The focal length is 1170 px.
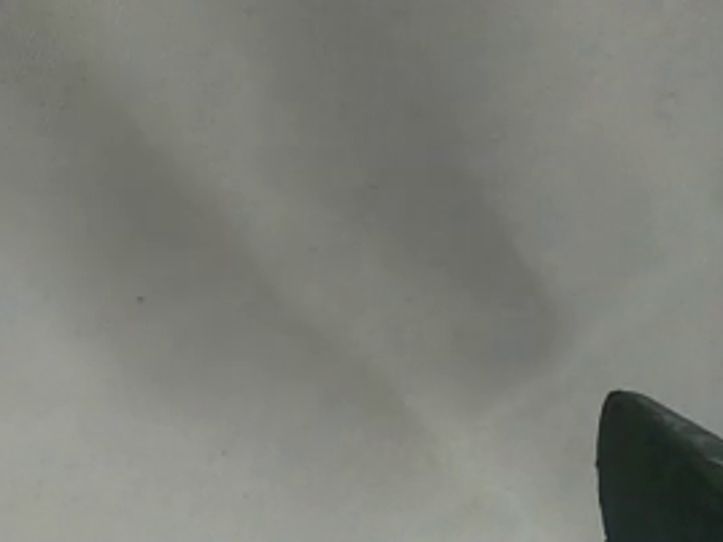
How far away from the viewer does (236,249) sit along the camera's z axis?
0.542 feet

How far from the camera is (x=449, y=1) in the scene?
0.147m

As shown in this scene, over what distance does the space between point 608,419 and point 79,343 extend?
78 mm

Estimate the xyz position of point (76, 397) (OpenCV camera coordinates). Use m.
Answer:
(-0.044, 0.020, 0.178)

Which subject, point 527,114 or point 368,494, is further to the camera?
point 368,494

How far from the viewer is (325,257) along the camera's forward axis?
166mm

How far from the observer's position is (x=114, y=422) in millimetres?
180

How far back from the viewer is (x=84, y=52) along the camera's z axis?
0.493 ft

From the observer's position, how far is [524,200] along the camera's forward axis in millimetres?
161

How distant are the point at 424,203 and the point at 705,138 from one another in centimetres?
3.8

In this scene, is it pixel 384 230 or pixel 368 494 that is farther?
pixel 368 494

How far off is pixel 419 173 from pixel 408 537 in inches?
2.58

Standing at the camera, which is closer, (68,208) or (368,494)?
(68,208)

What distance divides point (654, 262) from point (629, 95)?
0.084ft

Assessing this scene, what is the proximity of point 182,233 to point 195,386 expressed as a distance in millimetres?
26

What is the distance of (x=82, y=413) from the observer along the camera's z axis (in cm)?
17.9

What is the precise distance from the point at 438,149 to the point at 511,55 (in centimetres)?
1.6

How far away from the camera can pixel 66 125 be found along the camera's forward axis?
0.510ft

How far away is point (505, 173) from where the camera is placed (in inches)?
6.27

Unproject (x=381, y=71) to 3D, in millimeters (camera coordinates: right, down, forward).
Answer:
(2, -26, 152)

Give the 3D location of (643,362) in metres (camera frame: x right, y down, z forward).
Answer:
(0.041, 0.013, 0.175)
